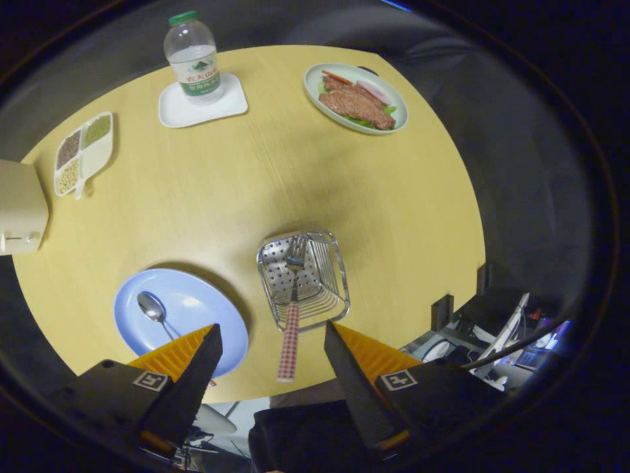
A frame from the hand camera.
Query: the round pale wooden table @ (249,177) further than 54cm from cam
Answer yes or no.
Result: no
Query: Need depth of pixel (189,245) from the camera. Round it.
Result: 25cm
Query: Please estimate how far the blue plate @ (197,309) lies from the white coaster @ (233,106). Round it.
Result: 35cm
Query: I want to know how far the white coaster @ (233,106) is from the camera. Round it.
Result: 26cm
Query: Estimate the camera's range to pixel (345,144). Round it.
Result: 32cm
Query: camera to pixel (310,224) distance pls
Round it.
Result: 30cm
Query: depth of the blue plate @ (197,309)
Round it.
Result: 24cm
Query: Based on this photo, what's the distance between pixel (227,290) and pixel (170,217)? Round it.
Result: 14cm
